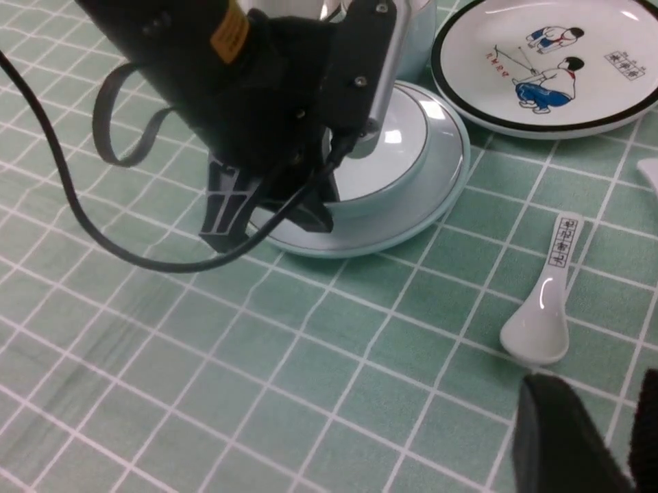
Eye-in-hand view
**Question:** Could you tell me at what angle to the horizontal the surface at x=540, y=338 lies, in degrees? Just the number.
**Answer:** 23

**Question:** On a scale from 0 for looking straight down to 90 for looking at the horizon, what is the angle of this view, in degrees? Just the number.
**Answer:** 39

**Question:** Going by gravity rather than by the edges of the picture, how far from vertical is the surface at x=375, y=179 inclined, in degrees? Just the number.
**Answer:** 81

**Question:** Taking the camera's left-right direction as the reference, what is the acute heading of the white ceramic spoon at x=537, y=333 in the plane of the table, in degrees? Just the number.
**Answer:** 59

